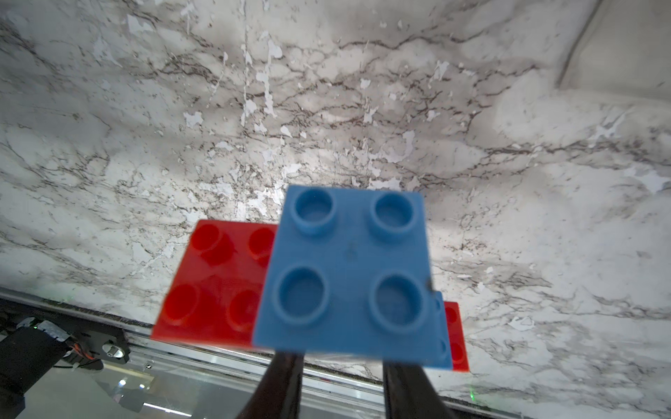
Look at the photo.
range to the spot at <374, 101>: 0.16 metres
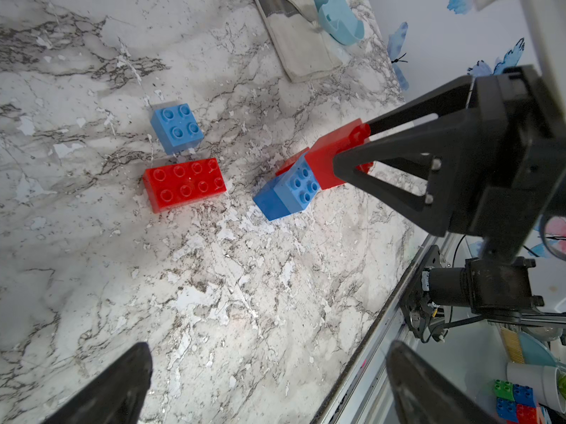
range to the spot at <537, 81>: 0.13 metres
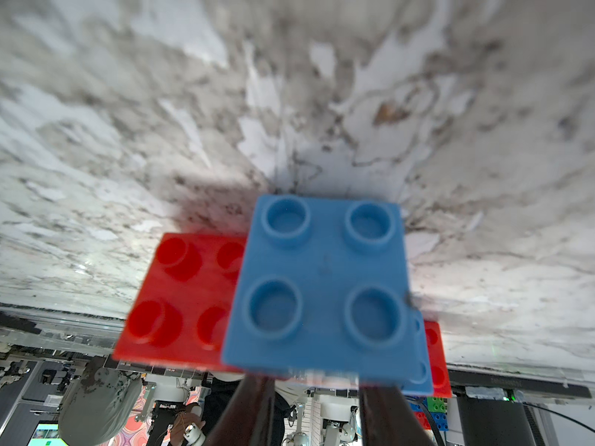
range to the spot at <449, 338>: 0.16 metres
